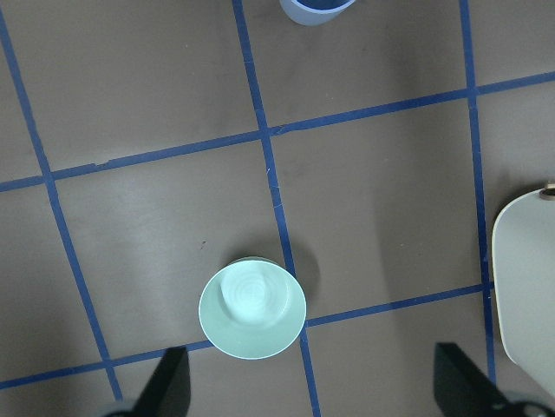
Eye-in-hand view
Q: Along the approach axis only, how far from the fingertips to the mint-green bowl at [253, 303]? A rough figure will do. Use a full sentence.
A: Measured along the approach axis, the fingertips are short of the mint-green bowl by 318 millimeters.
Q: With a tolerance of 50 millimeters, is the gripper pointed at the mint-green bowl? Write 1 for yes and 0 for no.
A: 0
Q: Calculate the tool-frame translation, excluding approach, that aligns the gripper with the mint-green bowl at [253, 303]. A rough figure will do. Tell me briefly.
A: Shift 44 millimeters to the left and 92 millimeters down.
